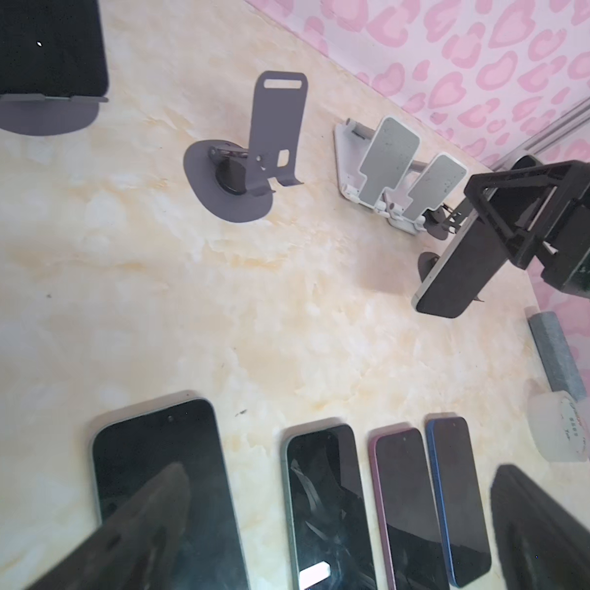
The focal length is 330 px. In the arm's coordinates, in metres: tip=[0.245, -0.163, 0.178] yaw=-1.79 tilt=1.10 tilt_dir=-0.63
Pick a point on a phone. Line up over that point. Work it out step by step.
Phone: pixel (467, 551)
Going straight down, the gripper lands at: (174, 480)
Gap right in the picture: about 0.294 m
Gap up in the picture: about -0.060 m
Picture right, in the arm's axes = (cos(yaw), sin(yaw)) = (cos(-1.79), sin(-1.79)) = (-0.217, -0.976)
Picture up, in the arm's axes = (-sin(yaw), cos(yaw)) = (0.976, -0.217)
Move = gap right * picture right + gap up * picture up = 0.294 * (-0.217, -0.976) + (-0.060) * (0.976, -0.217) = (-0.122, -0.274) m
New position = tip + move = (0.245, -0.163) + (-0.122, -0.274) = (0.123, -0.437) m
Distance to move = sqrt((-0.122)^2 + (-0.274)^2) = 0.300 m
Already lined up (within 0.02 m)? 0.300 >= 0.02, so no
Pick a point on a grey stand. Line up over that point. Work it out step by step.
Grey stand: pixel (228, 170)
Going straight down, the gripper lands at: (174, 480)
Gap right in the picture: about -0.009 m (as if seen from straight overhead; perspective puts the point's pixel right of the landing spot)
Gap up in the picture: about 0.242 m
Picture right, in the arm's axes = (cos(yaw), sin(yaw)) = (cos(-1.79), sin(-1.79)) = (-0.217, -0.976)
Picture up, in the arm's axes = (-sin(yaw), cos(yaw)) = (0.976, -0.217)
Move = gap right * picture right + gap up * picture up = -0.009 * (-0.217, -0.976) + 0.242 * (0.976, -0.217) = (0.238, -0.044) m
New position = tip + move = (0.245, -0.163) + (0.238, -0.044) = (0.483, -0.207) m
Distance to move = sqrt(0.238^2 + (-0.044)^2) = 0.242 m
Already lined up (within 0.02 m)? 0.242 >= 0.02, so no
